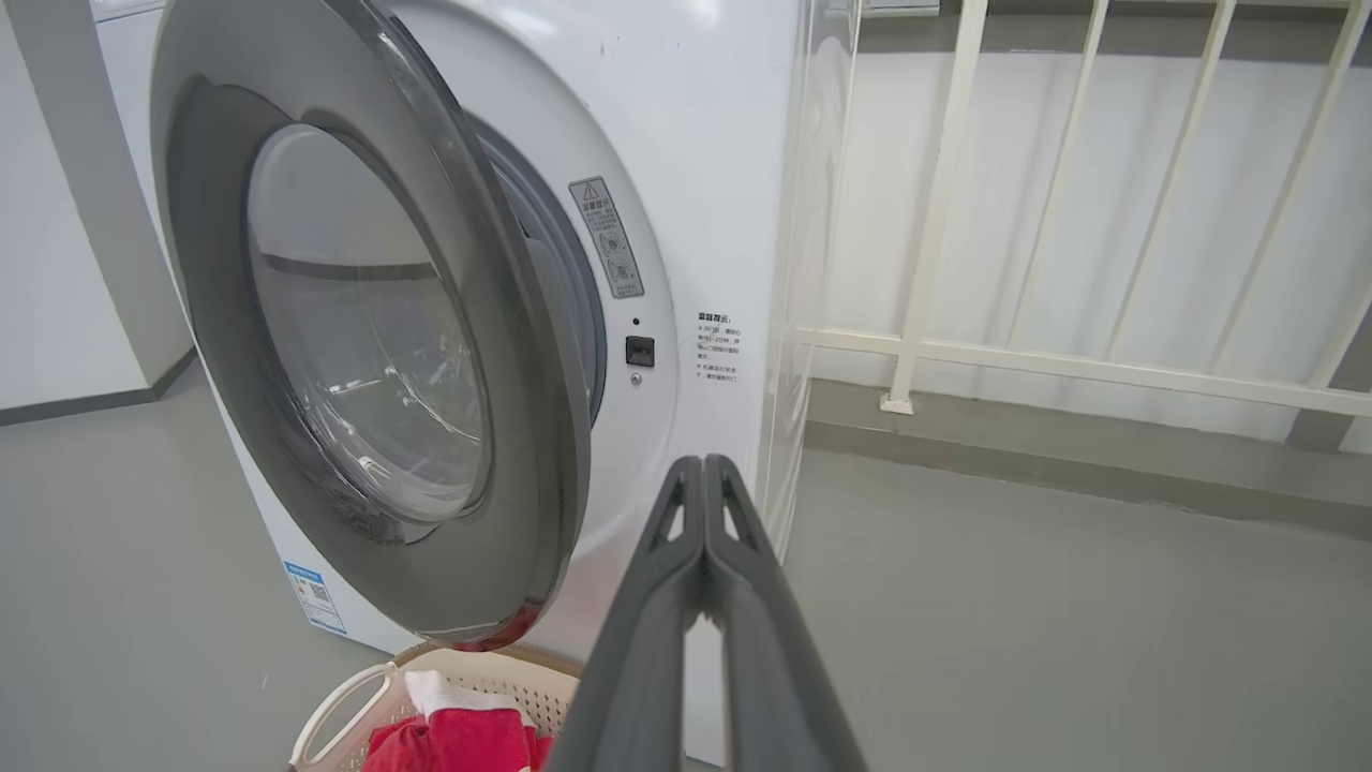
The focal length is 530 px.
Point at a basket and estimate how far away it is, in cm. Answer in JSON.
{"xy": [521, 673], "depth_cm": 51.5}
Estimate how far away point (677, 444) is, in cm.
38.6
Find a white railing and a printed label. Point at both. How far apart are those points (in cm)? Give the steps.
White railing: pixel (1107, 366), depth ~ 98.0 cm
Printed label: pixel (593, 199), depth ~ 35.3 cm
Difference in the image plane ~ 87.9 cm
Depth difference = 98.0 - 35.3 = 62.7 cm
Total distance = sqrt(difference in the image plane**2 + depth difference**2) = sqrt(87.9**2 + 62.7**2) = 108.0 cm
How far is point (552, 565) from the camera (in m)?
0.318
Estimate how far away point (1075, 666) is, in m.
0.645
